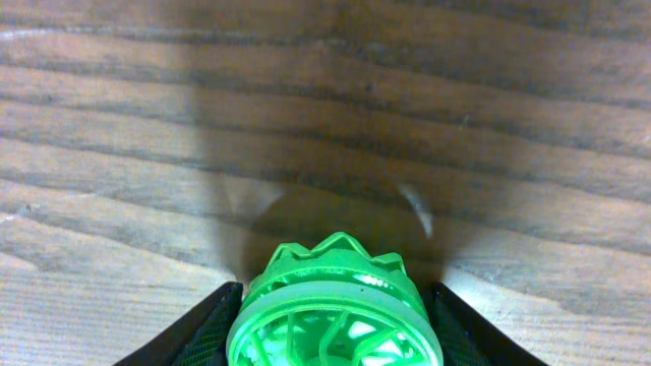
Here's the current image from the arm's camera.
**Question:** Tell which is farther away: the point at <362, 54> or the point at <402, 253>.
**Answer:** The point at <402, 253>

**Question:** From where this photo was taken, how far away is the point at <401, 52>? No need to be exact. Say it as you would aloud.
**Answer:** Sixty-eight millimetres

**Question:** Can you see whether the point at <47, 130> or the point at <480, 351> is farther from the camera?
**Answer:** The point at <47, 130>

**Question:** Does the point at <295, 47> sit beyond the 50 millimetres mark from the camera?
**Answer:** Yes

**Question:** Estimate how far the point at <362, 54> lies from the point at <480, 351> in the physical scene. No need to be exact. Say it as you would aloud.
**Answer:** Sixty-two millimetres

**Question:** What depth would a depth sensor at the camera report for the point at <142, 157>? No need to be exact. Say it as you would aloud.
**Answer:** Eighty-four millimetres

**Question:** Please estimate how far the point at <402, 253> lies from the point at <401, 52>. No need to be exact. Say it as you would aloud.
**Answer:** Fifty-one millimetres

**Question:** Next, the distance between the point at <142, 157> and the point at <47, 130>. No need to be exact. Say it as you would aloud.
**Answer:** Twenty-five millimetres

